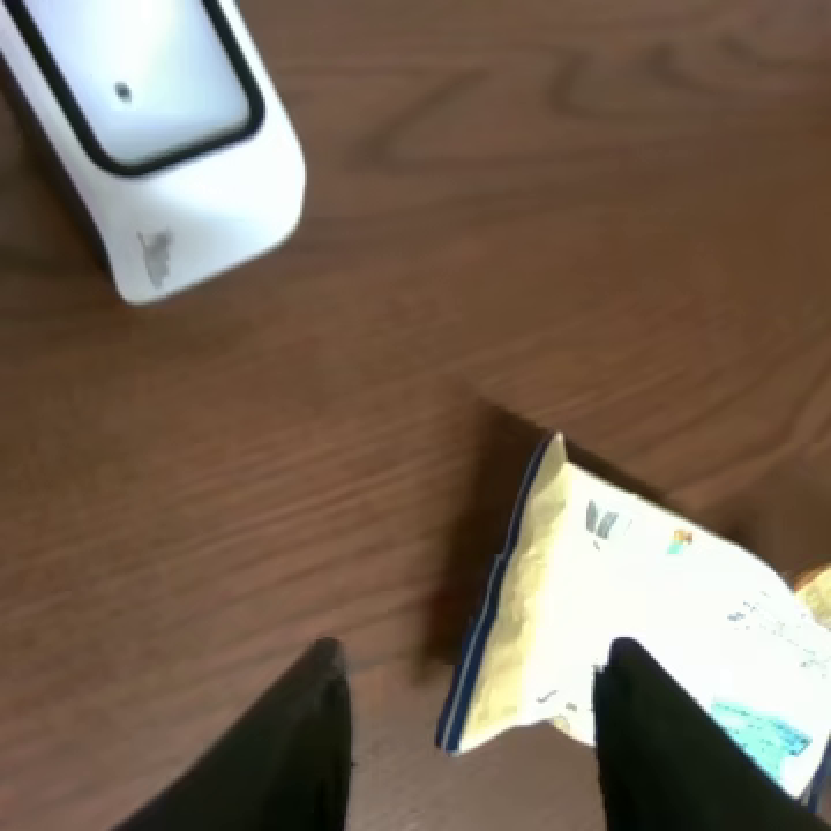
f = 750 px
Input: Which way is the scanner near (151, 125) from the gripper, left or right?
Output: Pretty sure it's left.
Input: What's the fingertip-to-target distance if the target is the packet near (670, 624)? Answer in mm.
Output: Approximately 246 millimeters.
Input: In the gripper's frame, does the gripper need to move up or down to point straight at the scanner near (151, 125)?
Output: It's up in the gripper's frame.
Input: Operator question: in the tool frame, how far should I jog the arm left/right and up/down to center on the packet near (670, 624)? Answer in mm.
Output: You'd move 87 millimeters to the right and 147 millimeters down.
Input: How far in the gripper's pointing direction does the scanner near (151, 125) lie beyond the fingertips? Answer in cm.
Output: The scanner near (151, 125) is 22.5 centimeters ahead.
